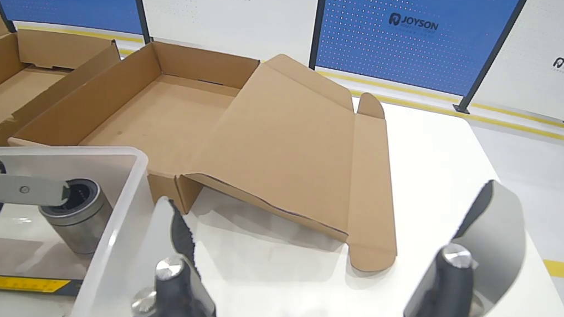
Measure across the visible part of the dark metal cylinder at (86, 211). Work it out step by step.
Physical size ≈ 5.0 cm
Opposite edges: (59, 235), (105, 196)
Apparent size = sqrt((105 - 59)^2 + (235 - 196)^2) = 60 px
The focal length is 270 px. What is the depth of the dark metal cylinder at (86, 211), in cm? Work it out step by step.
Depth = focal length * physical size / apparent size = 270 * 5.0 / 60 = 22.5 cm
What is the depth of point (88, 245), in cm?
24.7
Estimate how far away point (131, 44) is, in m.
2.285
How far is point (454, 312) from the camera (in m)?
0.069
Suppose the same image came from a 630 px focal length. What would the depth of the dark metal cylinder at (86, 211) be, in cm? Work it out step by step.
Depth = focal length * physical size / apparent size = 630 * 5.0 / 60 = 52.5 cm
